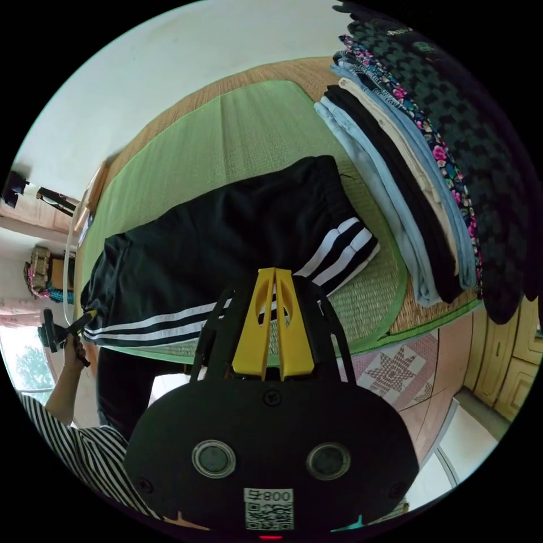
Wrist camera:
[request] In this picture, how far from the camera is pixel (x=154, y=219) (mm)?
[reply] 254 millimetres
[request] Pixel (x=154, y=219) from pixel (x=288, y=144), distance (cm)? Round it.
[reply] 29 centimetres
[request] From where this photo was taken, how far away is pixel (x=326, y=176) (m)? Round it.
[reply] 0.17 metres
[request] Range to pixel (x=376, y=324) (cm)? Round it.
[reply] 16 centimetres
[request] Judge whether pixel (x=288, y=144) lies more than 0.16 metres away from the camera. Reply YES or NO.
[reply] YES
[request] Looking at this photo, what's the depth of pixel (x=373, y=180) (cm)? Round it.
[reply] 17 centimetres
